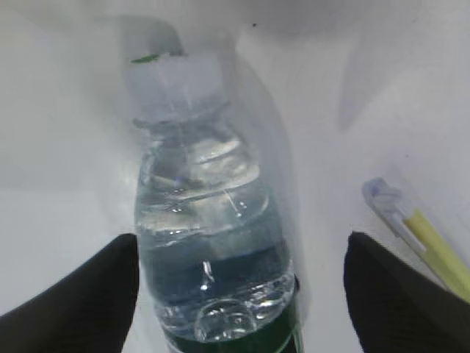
Current distance from fingertips to the bottle @ (209, 191) in inches?

1.5

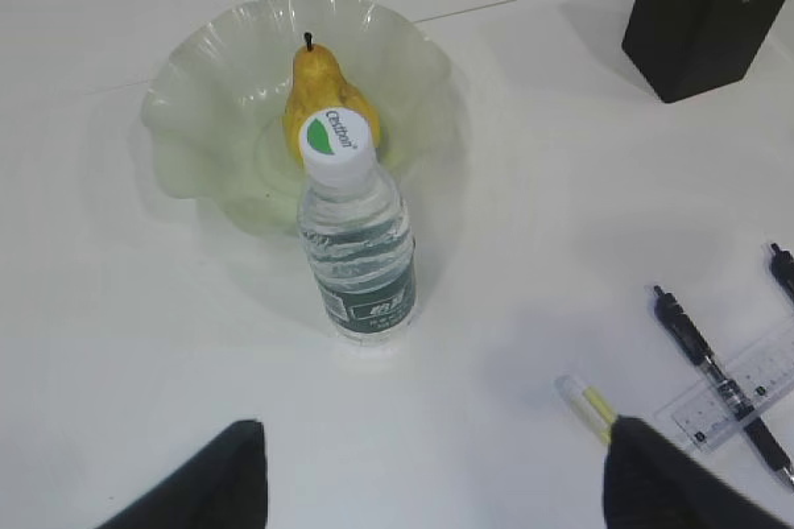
Current distance from fingertips to the pear @ (321, 86) in inches?

14.1

